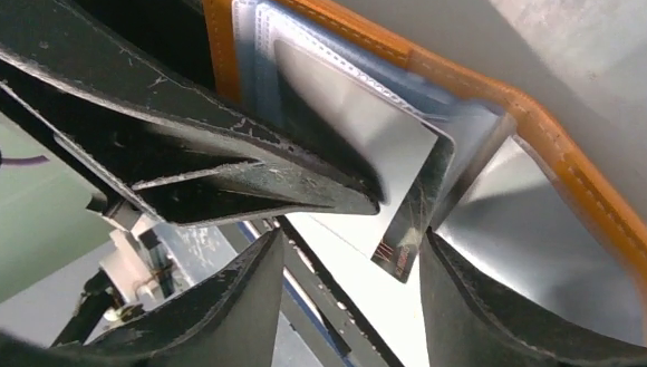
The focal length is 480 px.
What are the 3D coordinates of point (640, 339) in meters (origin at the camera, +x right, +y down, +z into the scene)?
(0.082, 0.041, 0.118)

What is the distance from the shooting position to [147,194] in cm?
16.2

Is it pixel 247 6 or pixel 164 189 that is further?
pixel 164 189

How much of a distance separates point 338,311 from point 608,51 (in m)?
0.23

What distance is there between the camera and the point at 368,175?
139mm

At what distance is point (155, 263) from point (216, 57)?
2.525 feet

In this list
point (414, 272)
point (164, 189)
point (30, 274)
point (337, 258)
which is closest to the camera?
point (164, 189)

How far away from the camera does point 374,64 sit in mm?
107

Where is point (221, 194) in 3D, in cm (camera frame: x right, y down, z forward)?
(-3.5, 0.4, 16.7)

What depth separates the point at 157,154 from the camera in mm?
157

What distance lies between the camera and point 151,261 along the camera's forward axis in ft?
2.74

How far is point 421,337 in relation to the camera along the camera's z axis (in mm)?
227

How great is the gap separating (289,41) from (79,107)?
67mm

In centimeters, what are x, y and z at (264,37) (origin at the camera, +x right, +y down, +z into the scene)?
(-1.5, -3.7, 12.3)

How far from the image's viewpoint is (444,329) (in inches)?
4.01

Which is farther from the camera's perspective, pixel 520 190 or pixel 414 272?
pixel 414 272

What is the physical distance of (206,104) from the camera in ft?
0.43

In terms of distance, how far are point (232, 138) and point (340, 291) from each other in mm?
171

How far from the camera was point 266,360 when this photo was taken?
11.2cm

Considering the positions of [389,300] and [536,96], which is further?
[389,300]

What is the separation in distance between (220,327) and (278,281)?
55 mm

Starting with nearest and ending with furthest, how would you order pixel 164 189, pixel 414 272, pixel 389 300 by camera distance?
1. pixel 164 189
2. pixel 414 272
3. pixel 389 300

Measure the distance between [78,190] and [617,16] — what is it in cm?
183.5
